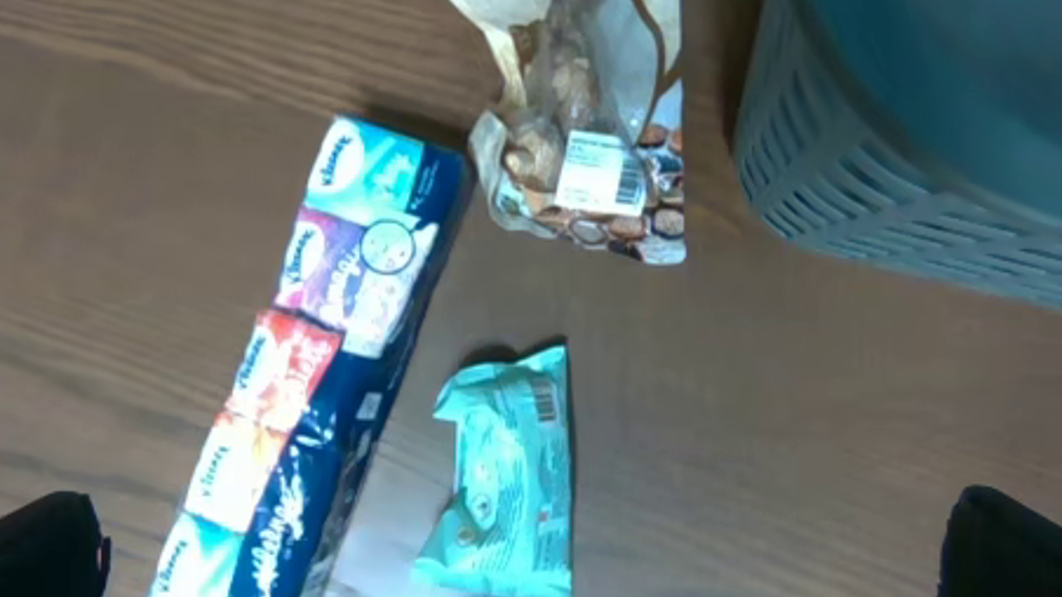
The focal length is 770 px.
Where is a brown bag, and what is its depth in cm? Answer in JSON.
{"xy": [565, 36], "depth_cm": 39.8}
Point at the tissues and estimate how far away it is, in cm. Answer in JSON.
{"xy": [304, 398], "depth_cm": 36.9}
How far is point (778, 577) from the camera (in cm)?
39.5
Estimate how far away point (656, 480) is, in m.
0.41
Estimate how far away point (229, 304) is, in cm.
44.5
